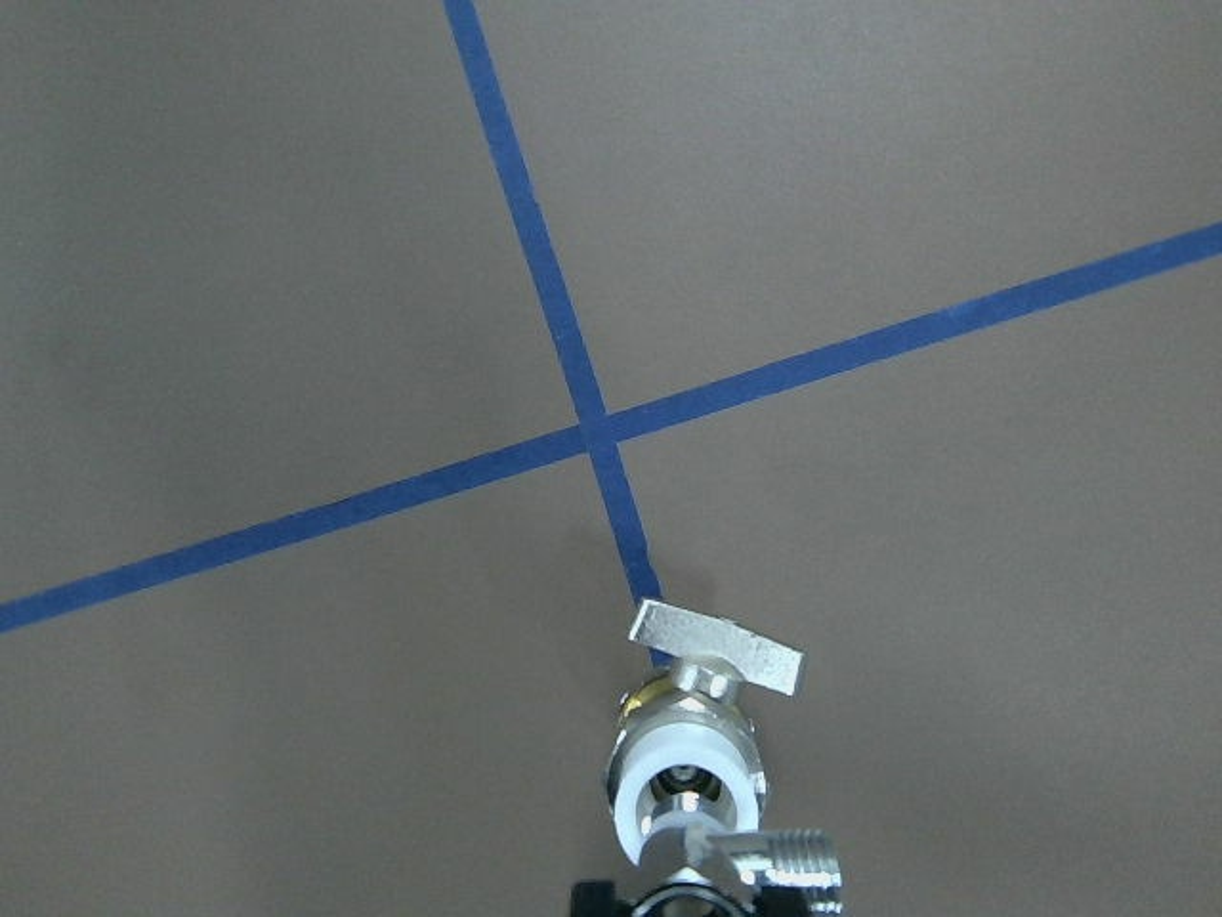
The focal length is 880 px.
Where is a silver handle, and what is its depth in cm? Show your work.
Position in the image: (718, 650)
Opposite edges: (638, 615), (799, 675)
Span in pixels = √((799 - 638)² + (675 - 615)²) = 172 px
Physical span ≈ 4.8 cm
Depth = focal length × physical span / span in pixels = 880 × 4.8 / 172 = 24.6 cm
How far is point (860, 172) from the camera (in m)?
0.30
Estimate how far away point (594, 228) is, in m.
0.31
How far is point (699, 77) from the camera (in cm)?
30.4
